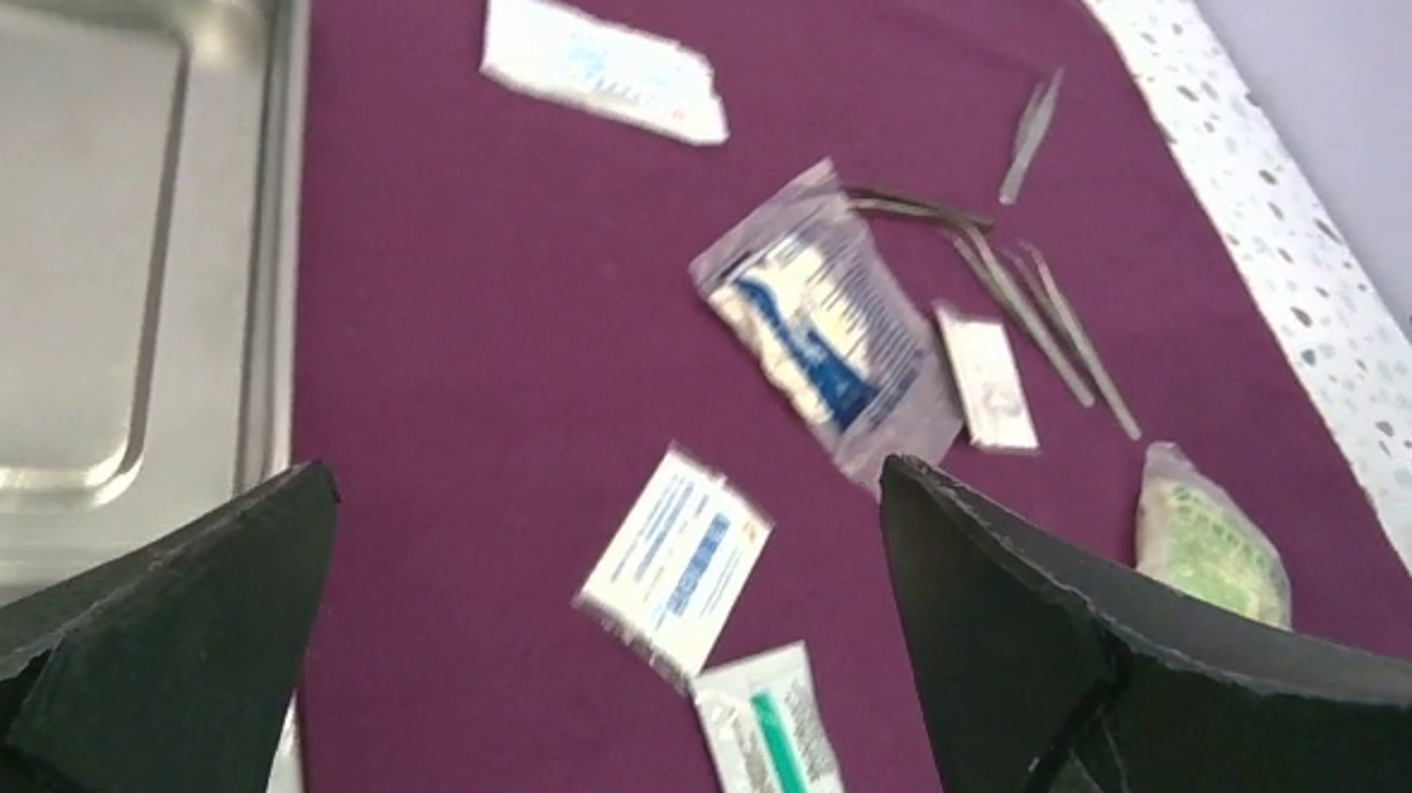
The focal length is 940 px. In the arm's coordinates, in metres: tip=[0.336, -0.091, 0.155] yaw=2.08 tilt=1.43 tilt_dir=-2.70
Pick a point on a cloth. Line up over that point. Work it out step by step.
Cloth: pixel (509, 341)
Where the gripper would land: (393, 662)
Offset right in the picture ≈ 0.025 m
Offset up in the picture ≈ 0.110 m
Picture right, in the arm's axes = (cos(yaw), sin(yaw)) = (cos(2.08), sin(2.08)) = (-0.487, 0.873)
Picture up, in the arm's axes = (-sin(yaw), cos(yaw)) = (-0.873, -0.487)
Move = offset right × picture right + offset up × picture up = 0.025 × (-0.487, 0.873) + 0.110 × (-0.873, -0.487) = (-0.108, -0.032) m
Target = tip + move = (0.336, -0.091) + (-0.108, -0.032) = (0.228, -0.123) m
Distance to move = √((-0.108)² + (-0.032)²) = 0.113 m
Lined up before moving (within 0.02 m)? 0.113 ≥ 0.02, so no
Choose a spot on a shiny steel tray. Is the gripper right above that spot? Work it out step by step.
Shiny steel tray: pixel (94, 1)
Where the gripper would land: (393, 662)
Offset right in the picture ≈ -0.132 m
Offset up in the picture ≈ 0.202 m
Picture right, in the arm's axes = (cos(yaw), sin(yaw)) = (cos(2.08), sin(2.08)) = (-0.487, 0.873)
Picture up, in the arm's axes = (-sin(yaw), cos(yaw)) = (-0.873, -0.487)
Move = offset right × picture right + offset up × picture up = -0.132 × (-0.487, 0.873) + 0.202 × (-0.873, -0.487) = (-0.112, -0.214) m
Target = tip + move = (0.336, -0.091) + (-0.112, -0.214) = (0.224, -0.305) m
Distance to move = √((-0.112)² + (-0.214)²) = 0.242 m
Lined up (within 0.02 m)? 0.242 ≥ 0.02, so no
